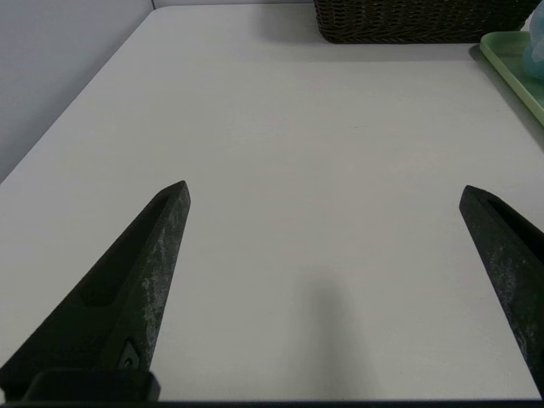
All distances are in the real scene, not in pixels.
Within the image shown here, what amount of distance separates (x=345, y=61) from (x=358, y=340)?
0.317 metres

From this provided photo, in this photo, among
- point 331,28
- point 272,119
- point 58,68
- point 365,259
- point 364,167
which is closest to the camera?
point 365,259

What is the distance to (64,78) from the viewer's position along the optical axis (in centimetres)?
37.7

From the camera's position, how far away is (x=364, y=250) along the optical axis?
8.41 inches

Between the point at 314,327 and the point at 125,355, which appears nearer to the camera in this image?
the point at 125,355

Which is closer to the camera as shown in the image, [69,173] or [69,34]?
[69,173]

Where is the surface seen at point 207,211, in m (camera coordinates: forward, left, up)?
(0.246, 0.043, -0.005)

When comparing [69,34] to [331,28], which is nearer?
[69,34]

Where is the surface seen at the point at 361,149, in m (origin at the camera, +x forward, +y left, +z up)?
(0.283, -0.071, 0.042)

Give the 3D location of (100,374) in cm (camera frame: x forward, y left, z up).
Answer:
(6.1, 2.8, -2.8)

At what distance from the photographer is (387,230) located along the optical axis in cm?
22.3

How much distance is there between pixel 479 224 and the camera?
0.107 metres

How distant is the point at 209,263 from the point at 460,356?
140 mm

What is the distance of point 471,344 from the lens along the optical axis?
6.65 inches

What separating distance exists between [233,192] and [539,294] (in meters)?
0.201

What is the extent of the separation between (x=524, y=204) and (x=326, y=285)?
0.484 ft

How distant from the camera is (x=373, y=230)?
0.224 m

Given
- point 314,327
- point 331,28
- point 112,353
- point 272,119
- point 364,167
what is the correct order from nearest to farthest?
point 112,353
point 314,327
point 364,167
point 272,119
point 331,28

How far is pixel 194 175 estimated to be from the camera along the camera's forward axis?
274mm

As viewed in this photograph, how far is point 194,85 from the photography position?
375 mm

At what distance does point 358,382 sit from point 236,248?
101 millimetres

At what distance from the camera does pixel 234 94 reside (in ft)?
1.171

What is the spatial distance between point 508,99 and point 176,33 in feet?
1.305
